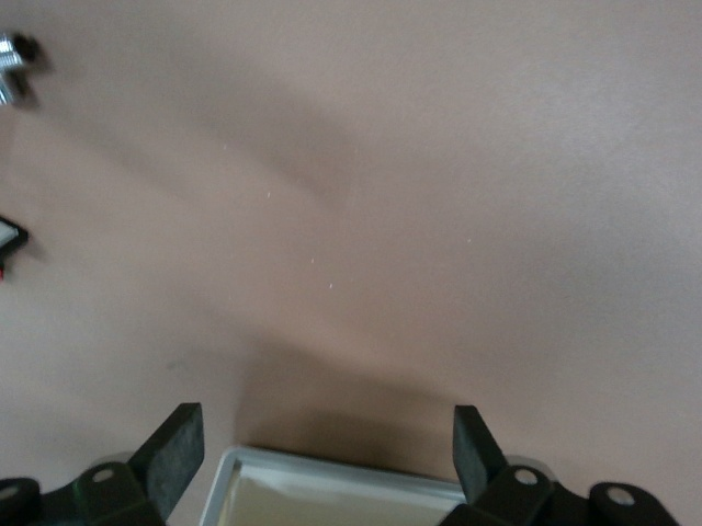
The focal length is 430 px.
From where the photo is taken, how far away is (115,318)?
36.7 centimetres

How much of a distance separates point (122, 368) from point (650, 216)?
17.86 inches

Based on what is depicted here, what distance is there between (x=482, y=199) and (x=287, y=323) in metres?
0.183

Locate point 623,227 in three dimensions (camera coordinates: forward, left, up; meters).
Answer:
(0.292, -0.186, 0.028)

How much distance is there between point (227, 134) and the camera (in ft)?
0.917

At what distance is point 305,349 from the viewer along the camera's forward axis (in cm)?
36.8

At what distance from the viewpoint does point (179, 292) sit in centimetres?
34.8

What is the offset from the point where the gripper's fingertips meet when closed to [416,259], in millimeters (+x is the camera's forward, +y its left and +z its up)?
(152, -56, 69)

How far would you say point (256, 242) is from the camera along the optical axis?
31.9 cm

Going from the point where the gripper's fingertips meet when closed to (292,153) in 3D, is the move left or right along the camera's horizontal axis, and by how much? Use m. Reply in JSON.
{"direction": "left", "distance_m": 0.031}

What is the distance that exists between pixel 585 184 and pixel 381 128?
140 mm

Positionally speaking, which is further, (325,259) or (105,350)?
(105,350)

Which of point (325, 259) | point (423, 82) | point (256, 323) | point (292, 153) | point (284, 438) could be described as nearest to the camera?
point (423, 82)

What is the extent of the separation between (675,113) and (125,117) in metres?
0.345

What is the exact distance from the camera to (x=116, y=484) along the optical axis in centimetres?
10.0

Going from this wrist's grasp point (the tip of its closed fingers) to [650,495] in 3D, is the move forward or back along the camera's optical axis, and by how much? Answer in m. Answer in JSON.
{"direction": "back", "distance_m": 0.066}

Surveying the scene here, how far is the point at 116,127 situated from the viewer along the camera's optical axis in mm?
283

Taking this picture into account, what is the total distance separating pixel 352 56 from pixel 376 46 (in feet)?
0.050

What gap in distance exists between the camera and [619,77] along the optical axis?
24.6 centimetres

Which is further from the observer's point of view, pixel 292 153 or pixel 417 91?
pixel 292 153

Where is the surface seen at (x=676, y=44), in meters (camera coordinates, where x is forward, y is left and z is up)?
(0.236, -0.180, 0.125)

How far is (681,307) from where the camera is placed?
0.320 m

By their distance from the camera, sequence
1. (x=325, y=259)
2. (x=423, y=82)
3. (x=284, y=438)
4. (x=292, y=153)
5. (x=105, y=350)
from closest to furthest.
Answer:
(x=423, y=82) → (x=292, y=153) → (x=325, y=259) → (x=105, y=350) → (x=284, y=438)

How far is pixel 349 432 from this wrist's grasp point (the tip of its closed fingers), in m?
0.275

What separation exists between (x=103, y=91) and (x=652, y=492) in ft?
1.970

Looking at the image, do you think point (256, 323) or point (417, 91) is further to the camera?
point (256, 323)

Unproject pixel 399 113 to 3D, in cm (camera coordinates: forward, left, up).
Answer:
(26.5, -2.8, 9.7)
